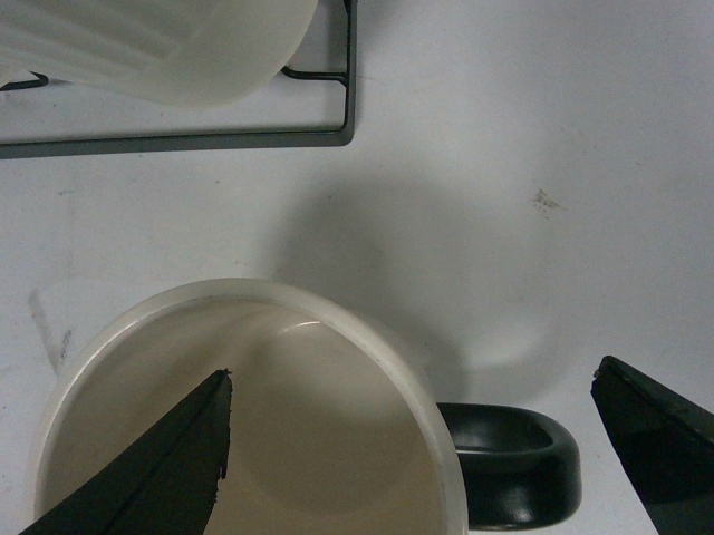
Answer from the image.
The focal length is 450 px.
1. How much left-right adjustment before the fingers are lined up with the cup at pixel (336, 445)? If it isn't there, say not visible.
1.6 centimetres to the left.
